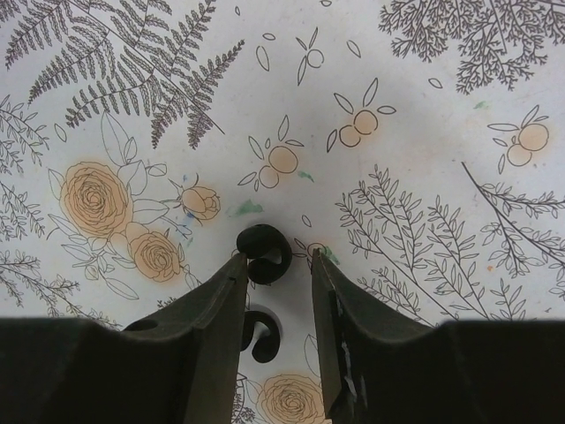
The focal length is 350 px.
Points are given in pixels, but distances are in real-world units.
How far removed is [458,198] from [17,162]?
8.30 inches

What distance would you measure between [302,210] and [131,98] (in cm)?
9.1

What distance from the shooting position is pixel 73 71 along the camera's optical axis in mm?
156

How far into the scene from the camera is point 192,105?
149 mm

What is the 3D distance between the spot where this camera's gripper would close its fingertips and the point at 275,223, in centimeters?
1.7

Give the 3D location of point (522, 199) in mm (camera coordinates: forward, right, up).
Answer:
(133, 93, 6)

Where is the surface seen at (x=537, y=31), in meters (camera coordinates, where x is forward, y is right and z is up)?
(0.118, 0.087, 0.063)

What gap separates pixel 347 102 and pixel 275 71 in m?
0.031

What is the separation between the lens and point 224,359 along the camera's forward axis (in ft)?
0.298

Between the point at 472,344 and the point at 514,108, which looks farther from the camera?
the point at 514,108

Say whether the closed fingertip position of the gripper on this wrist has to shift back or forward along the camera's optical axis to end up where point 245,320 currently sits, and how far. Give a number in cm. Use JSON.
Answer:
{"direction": "forward", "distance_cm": 1.9}

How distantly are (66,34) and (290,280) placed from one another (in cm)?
14.9

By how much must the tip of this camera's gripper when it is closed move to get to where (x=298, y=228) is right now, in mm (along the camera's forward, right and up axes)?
(6, 8, 14)

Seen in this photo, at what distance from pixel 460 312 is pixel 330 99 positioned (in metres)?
0.107

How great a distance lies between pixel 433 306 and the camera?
0.152 meters

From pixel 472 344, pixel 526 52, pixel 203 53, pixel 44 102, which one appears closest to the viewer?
pixel 472 344

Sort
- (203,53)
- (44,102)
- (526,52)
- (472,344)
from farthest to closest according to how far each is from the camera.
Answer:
(44,102)
(203,53)
(526,52)
(472,344)

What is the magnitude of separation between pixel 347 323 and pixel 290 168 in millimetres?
84

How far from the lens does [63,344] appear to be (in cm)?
3.3

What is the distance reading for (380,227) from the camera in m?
0.147

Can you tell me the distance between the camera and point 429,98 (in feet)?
0.426

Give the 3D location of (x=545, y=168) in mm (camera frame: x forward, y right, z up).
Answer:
(128, 98, 18)

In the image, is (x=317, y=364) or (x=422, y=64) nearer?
(x=422, y=64)

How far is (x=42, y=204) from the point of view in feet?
0.590

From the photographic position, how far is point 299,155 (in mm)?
146

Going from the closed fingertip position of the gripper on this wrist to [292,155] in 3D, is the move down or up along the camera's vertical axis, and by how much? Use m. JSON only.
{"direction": "up", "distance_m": 0.045}

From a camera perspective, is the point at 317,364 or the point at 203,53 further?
the point at 317,364
